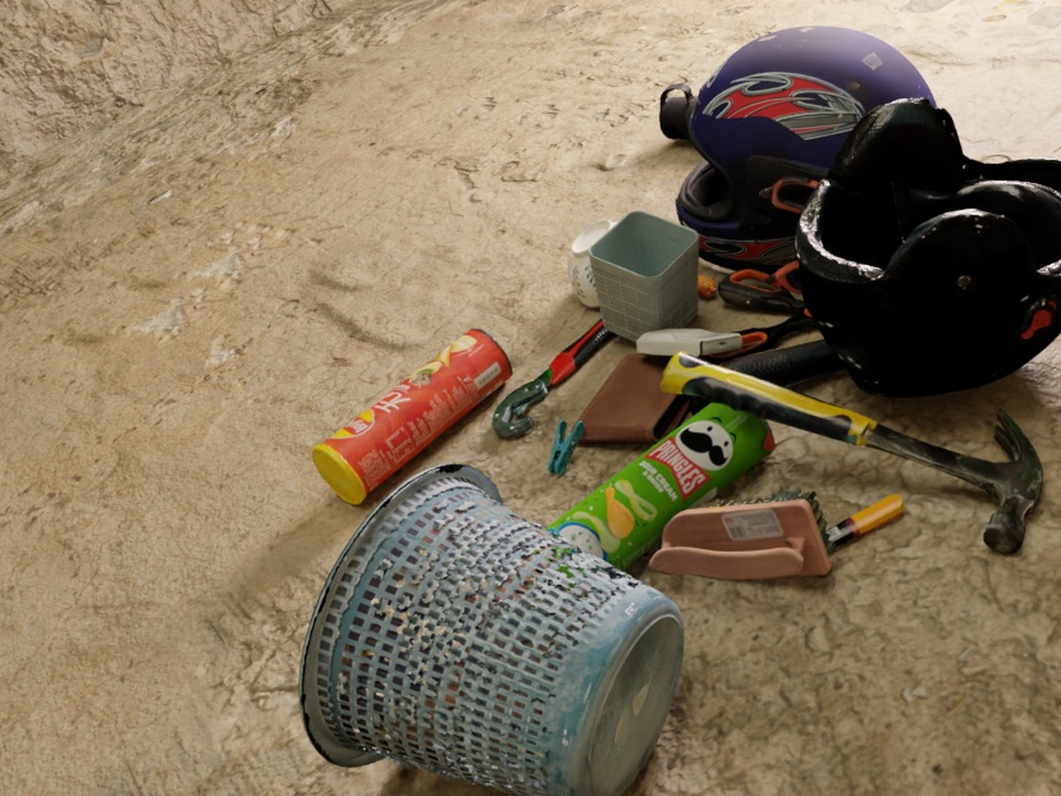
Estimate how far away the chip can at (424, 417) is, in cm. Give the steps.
Edge pixels: (327, 484), (496, 342)
Physical size across the view ≈ 22.7 cm
Apparent size = √((496 − 327)² + (484 − 342)²) = 221 px
Focal length ≈ 1170 px
Distance = focal length × physical size ÷ apparent size = 1170 × 22.7 ÷ 221 = 120.2 cm
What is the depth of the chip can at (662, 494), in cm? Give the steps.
Edge pixels: (583, 551), (756, 417)
Physical size across the view ≈ 18.6 cm
Apparent size = √((756 − 583)² + (551 − 417)²) = 219 px
Distance = focal length × physical size ÷ apparent size = 1170 × 18.6 ÷ 219 = 99.4 cm
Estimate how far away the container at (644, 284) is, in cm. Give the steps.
Edge pixels: (635, 211), (634, 340)
Physical size across the view ≈ 13.6 cm
Apparent size = √((635 − 634)² + (340 − 211)²) = 129 px
Distance = focal length × physical size ÷ apparent size = 1170 × 13.6 ÷ 129 = 123.3 cm
